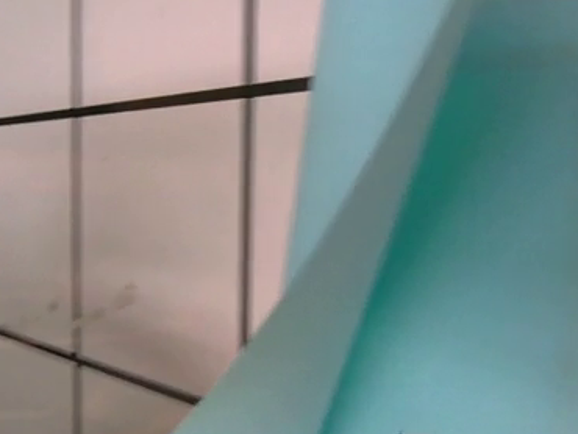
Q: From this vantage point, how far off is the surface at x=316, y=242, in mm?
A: 171 millimeters
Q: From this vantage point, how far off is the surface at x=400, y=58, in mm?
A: 151 millimeters
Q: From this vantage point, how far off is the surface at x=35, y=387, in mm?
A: 287 millimeters
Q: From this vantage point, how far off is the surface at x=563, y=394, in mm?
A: 123 millimeters
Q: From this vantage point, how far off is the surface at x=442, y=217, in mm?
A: 143 millimeters
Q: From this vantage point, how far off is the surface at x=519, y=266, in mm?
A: 130 millimeters
